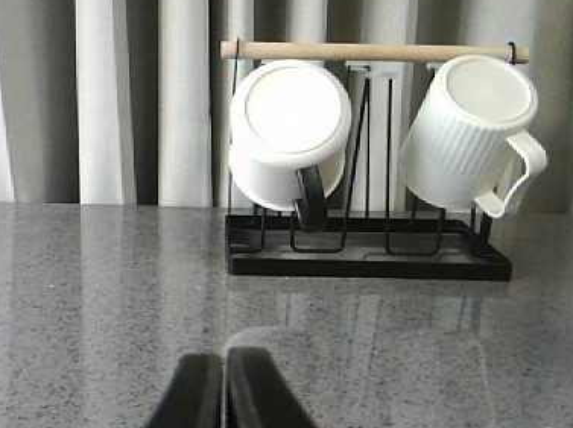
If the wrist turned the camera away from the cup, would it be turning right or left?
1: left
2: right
1: left
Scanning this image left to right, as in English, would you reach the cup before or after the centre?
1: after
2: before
1: after
